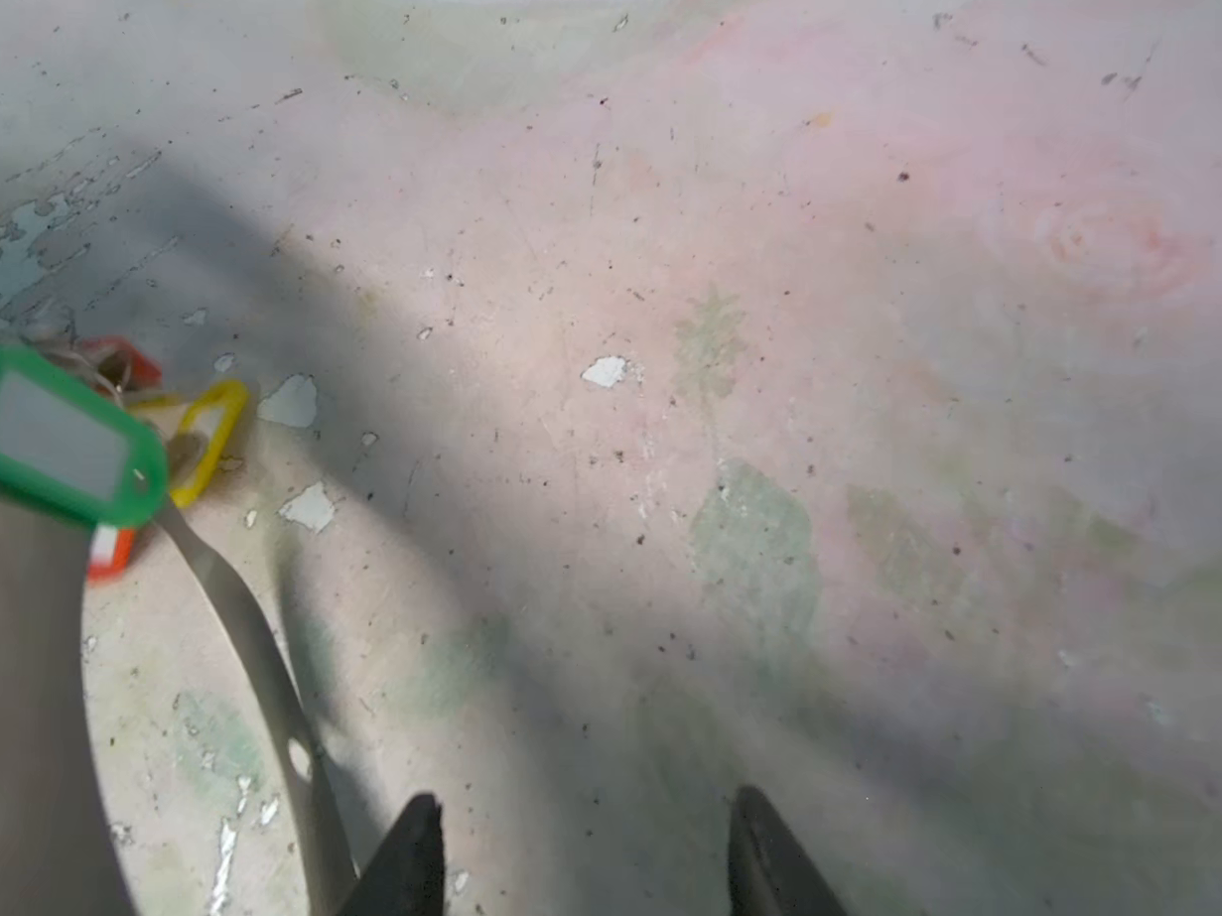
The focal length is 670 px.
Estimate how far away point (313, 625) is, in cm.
18.3
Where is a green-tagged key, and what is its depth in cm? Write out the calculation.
Position in the image: (60, 438)
Edge pixels: (12, 491), (92, 387)
Apparent size = sqrt((92 - 12)^2 + (491 - 387)^2) = 131 px
Physical size: about 2.0 cm
Distance from the camera = focal length * physical size / apparent size = 670 * 2.0 / 131 = 10.2 cm
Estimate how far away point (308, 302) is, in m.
0.226
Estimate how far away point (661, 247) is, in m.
0.209
